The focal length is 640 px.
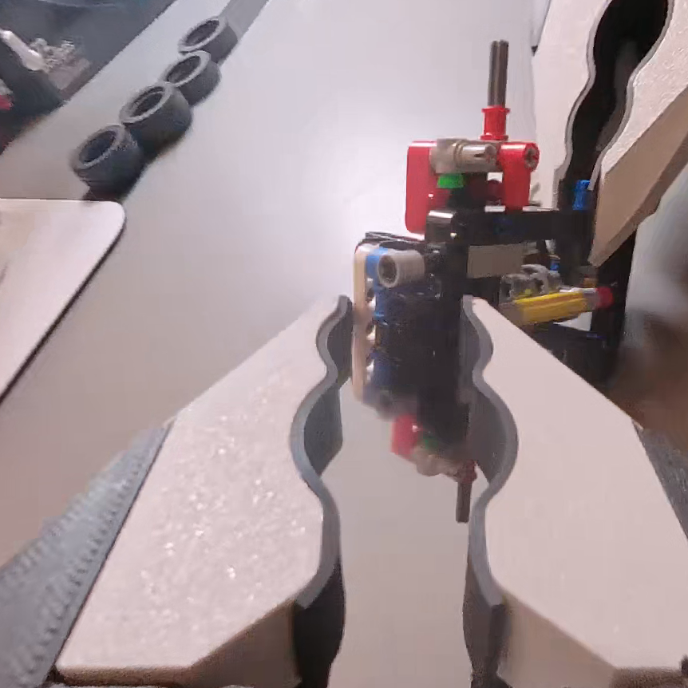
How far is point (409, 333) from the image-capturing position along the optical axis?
14.8cm

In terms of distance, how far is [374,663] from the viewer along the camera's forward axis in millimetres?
195

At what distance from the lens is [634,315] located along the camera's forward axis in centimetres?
22.1

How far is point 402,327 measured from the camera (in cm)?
14.8

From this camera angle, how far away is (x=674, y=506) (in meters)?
0.08

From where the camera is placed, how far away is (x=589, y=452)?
87 mm

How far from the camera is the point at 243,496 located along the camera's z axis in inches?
3.31

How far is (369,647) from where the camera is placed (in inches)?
7.79
